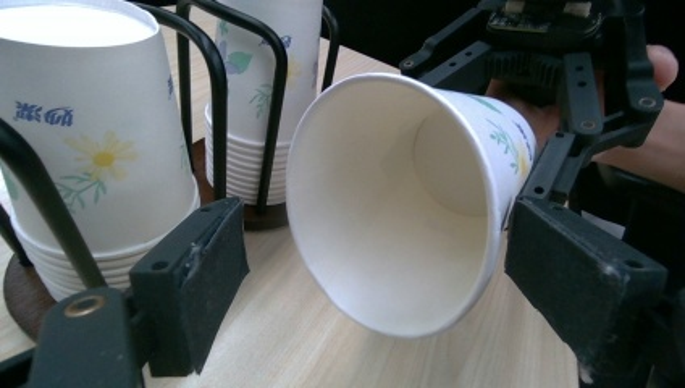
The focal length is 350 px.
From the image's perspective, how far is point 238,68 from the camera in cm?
18.5

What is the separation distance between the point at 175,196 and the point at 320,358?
0.111m

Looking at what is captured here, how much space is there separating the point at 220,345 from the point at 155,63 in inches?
5.33

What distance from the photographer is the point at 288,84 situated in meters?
0.192

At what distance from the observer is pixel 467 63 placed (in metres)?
0.168

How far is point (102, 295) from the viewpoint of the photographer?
0.202 feet

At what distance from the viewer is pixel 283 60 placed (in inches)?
6.67

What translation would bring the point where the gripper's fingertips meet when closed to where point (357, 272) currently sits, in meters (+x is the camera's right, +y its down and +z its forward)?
(-0.004, 0.020, 0.010)

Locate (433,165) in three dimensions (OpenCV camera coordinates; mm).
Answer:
(38, -12, 147)

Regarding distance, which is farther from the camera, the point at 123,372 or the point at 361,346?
the point at 361,346

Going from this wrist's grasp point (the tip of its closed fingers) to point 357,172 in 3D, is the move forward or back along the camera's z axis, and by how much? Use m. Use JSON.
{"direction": "forward", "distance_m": 0.020}

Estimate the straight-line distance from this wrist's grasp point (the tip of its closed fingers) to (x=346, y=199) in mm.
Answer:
21

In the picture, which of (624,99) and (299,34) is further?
(299,34)

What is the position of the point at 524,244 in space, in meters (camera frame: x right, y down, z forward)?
(0.044, 0.012, 0.085)

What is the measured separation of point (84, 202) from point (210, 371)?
0.322 ft

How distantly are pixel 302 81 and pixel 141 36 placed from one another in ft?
0.317

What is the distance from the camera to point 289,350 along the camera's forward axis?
0.185 meters

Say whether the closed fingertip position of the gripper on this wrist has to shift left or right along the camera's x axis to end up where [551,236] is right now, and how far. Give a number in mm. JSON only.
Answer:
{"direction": "right", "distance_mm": 35}

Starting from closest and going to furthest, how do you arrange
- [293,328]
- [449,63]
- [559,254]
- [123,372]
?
[123,372], [559,254], [449,63], [293,328]

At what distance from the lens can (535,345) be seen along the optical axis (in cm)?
22.5

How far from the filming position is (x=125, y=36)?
111 millimetres

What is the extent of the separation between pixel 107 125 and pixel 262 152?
0.333 ft

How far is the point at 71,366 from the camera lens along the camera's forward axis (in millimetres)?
48

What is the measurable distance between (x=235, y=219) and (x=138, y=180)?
6.7 centimetres

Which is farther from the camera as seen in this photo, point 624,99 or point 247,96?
point 247,96

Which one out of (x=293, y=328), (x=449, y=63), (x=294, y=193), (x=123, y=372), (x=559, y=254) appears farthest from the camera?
(x=293, y=328)

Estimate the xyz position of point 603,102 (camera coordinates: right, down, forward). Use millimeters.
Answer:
(111, -39, 148)
